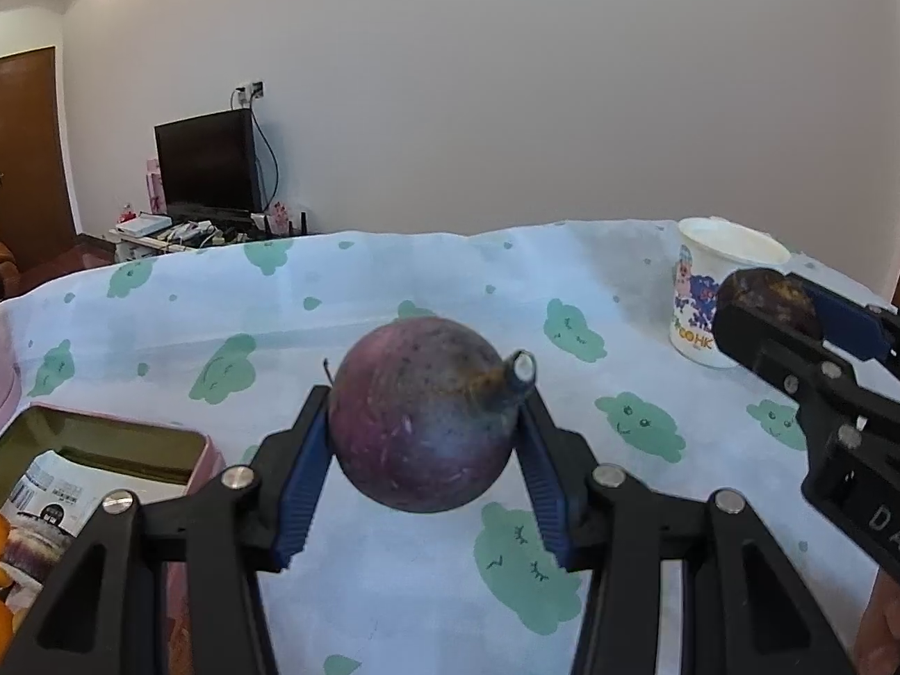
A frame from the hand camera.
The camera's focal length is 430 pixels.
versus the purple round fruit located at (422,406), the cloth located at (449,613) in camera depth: farther
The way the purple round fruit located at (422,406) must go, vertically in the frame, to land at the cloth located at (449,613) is down.
